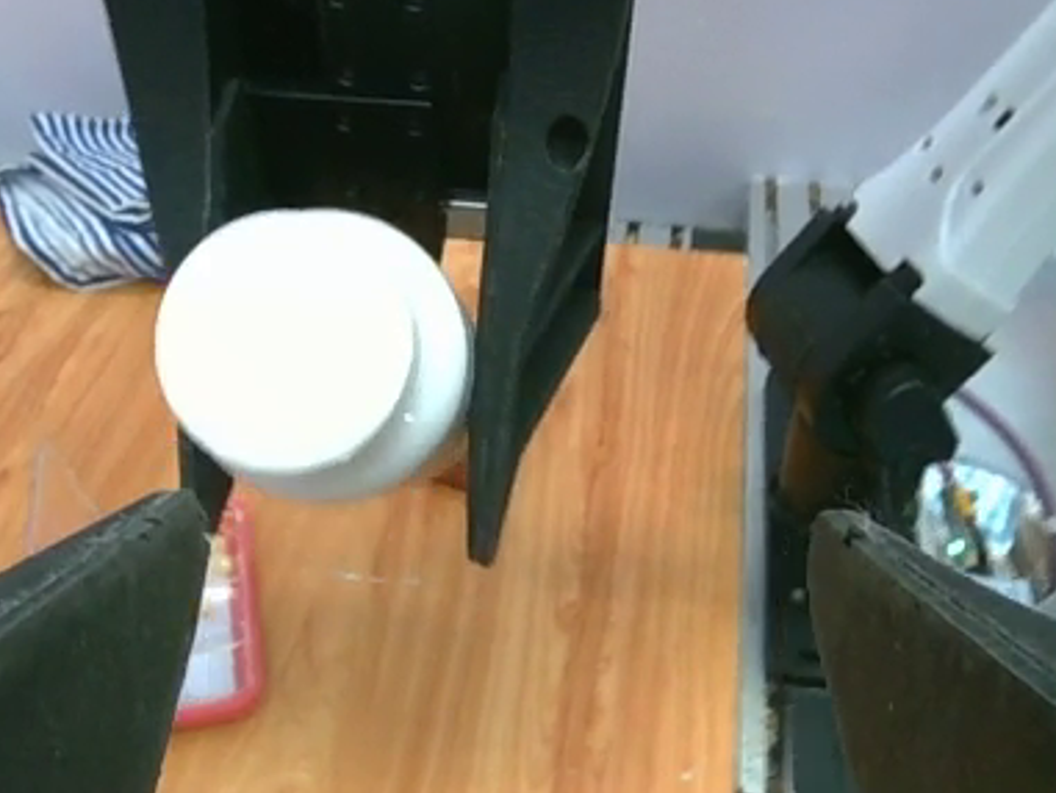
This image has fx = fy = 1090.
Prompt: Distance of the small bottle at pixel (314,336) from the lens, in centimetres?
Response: 16.0 centimetres.

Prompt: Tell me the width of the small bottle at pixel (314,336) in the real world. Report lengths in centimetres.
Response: 5.0 centimetres.

